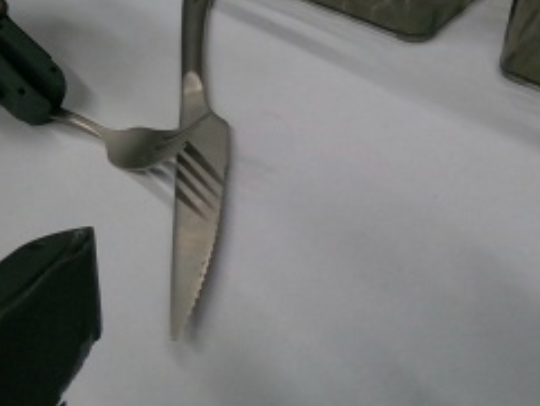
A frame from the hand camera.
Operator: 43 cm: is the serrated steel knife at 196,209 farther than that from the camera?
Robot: No
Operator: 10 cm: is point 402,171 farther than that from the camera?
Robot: Yes
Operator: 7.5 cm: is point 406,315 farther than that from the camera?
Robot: Yes
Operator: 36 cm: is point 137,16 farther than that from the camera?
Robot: No
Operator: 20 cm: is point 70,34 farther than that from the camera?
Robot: Yes
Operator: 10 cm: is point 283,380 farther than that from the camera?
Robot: Yes
